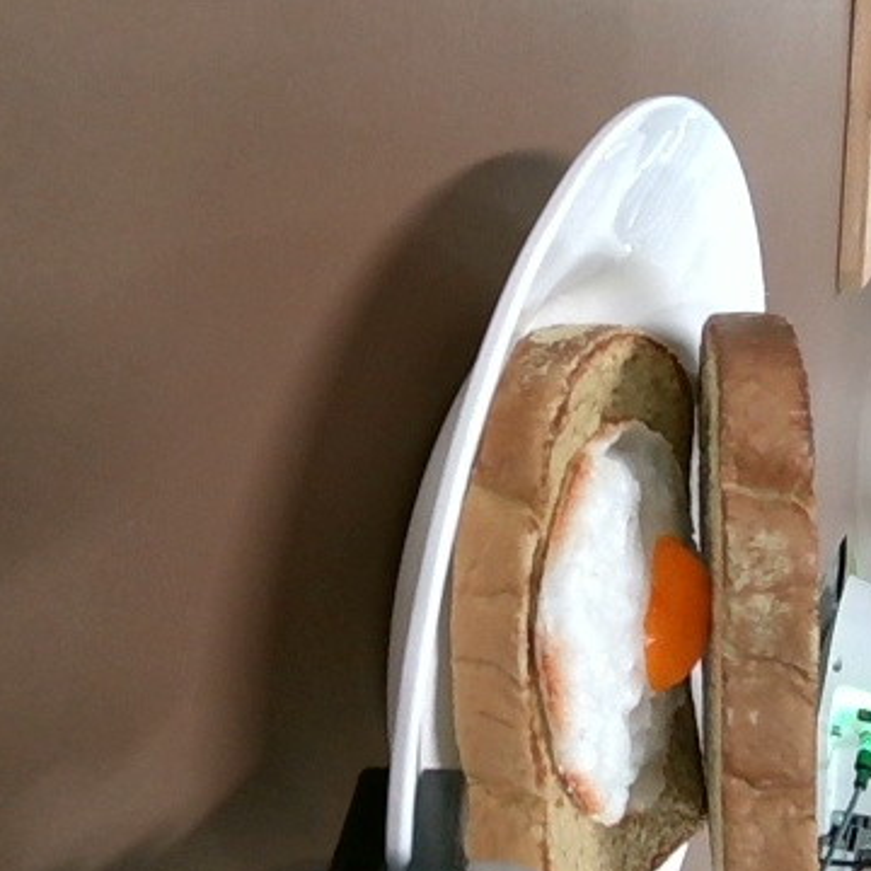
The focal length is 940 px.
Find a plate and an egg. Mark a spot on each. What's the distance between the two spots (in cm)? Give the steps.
Plate: at (644, 243), depth: about 22.4 cm
Egg: at (623, 606), depth: about 19.4 cm
Difference in the image plane: about 8.3 cm
Depth difference = 22.4 - 19.4 = 3.0 cm
Total distance = sqrt(difference in the image plane^2 + depth difference^2) = sqrt(8.3^2 + 3.0^2) = 8.8 cm
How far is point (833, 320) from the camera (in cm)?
62.6
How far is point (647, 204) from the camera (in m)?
0.212
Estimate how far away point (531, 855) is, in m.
0.181
